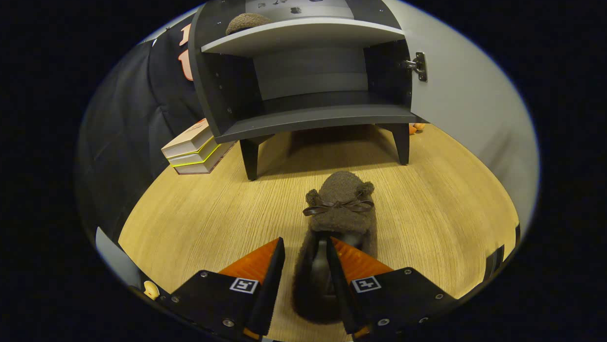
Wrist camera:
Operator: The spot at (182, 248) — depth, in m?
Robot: The camera is 0.179 m from the spot at (182, 248).
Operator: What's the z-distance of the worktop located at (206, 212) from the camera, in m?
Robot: It's about 0.239 m away.
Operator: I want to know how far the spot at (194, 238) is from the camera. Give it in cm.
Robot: Close to 19.5 cm.
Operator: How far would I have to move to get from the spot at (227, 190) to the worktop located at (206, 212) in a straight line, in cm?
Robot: Roughly 6.5 cm in a straight line.
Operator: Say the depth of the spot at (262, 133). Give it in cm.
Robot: I'd say 20.8 cm.
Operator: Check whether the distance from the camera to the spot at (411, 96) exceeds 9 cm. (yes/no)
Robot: yes
